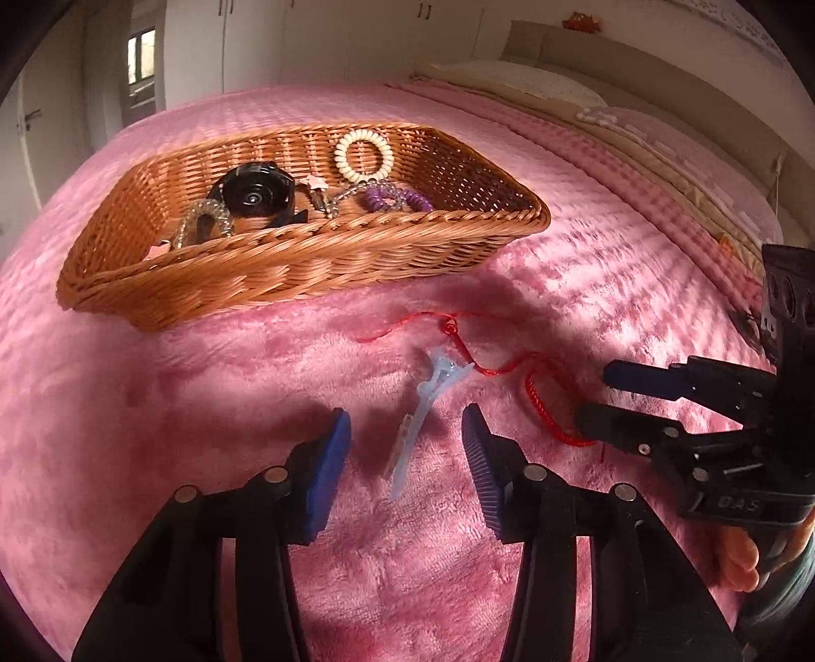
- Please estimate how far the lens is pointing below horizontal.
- 49 degrees
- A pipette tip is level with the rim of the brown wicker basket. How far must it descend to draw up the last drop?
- 4.5 centimetres
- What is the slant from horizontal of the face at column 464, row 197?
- 71 degrees
